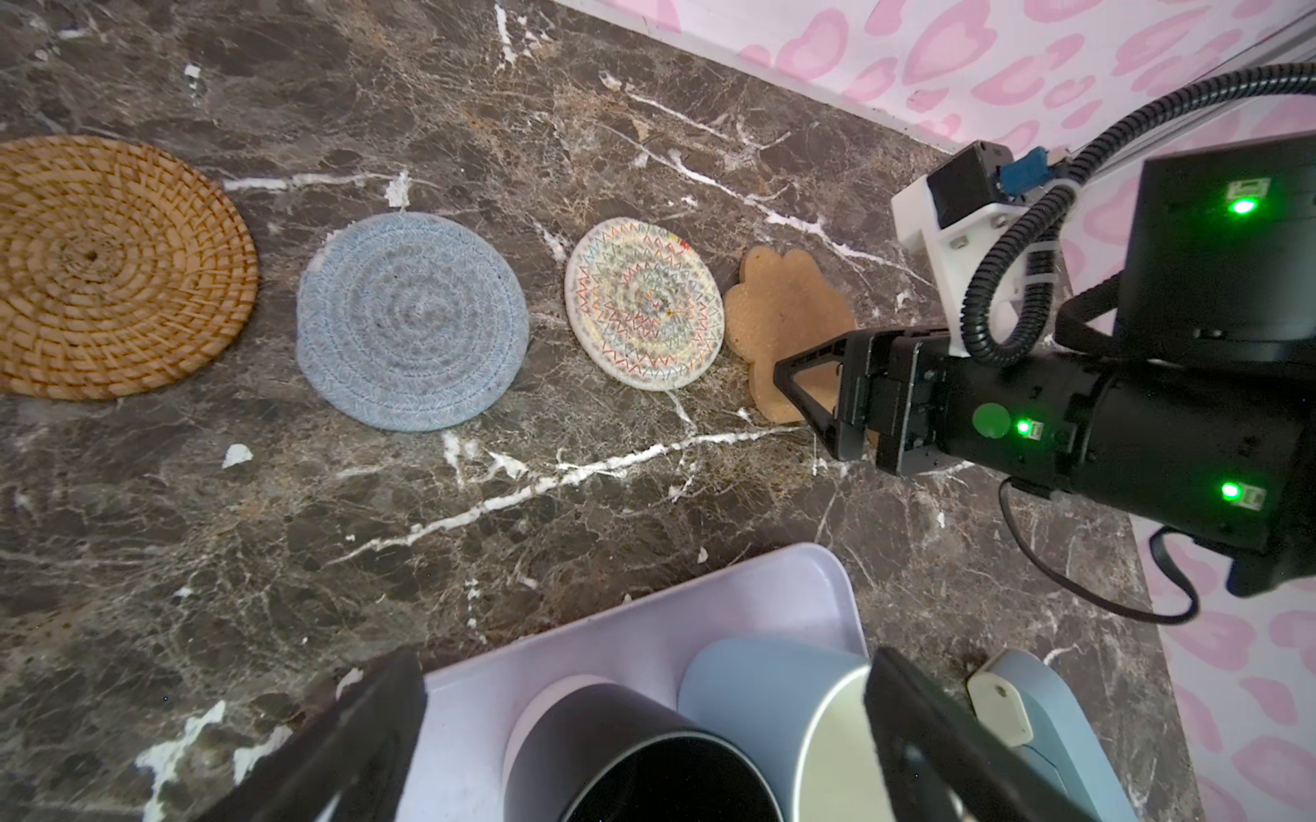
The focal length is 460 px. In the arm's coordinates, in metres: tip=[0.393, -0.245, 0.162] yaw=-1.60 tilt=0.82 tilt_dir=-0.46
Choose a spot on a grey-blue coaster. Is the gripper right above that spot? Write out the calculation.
Grey-blue coaster: pixel (413, 320)
Going straight down, the gripper lands at: (510, 600)
Error right in the picture ≈ -0.057 m
Error up in the picture ≈ 0.125 m
Picture right, in the arm's axes = (cos(yaw), sin(yaw)) = (cos(-1.60), sin(-1.60)) = (-0.029, -1.000)
Picture up, in the arm's axes = (-sin(yaw), cos(yaw)) = (1.000, -0.029)
Move = error right × picture right + error up × picture up = -0.057 × (-0.029, -1.000) + 0.125 × (1.000, -0.029) = (0.127, 0.053) m
New position = tip + move = (0.393, -0.245) + (0.127, 0.053) = (0.520, -0.192) m
Distance to move = √(0.127² + 0.053²) = 0.138 m
Lined up (within 0.02 m)? 0.138 ≥ 0.02, so no
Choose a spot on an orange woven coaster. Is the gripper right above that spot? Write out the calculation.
Orange woven coaster: pixel (125, 241)
Going straight down, the gripper lands at: (510, 600)
Error right in the picture ≈ -0.167 m
Error up in the picture ≈ 0.140 m
Picture right, in the arm's axes = (cos(yaw), sin(yaw)) = (cos(-1.60), sin(-1.60)) = (-0.029, -1.000)
Picture up, in the arm's axes = (-sin(yaw), cos(yaw)) = (1.000, -0.029)
Move = error right × picture right + error up × picture up = -0.167 × (-0.029, -1.000) + 0.140 × (1.000, -0.029) = (0.145, 0.163) m
New position = tip + move = (0.393, -0.245) + (0.145, 0.163) = (0.538, -0.082) m
Distance to move = √(0.145² + 0.163²) = 0.218 m
Lined up (within 0.02 m)? 0.218 ≥ 0.02, so no
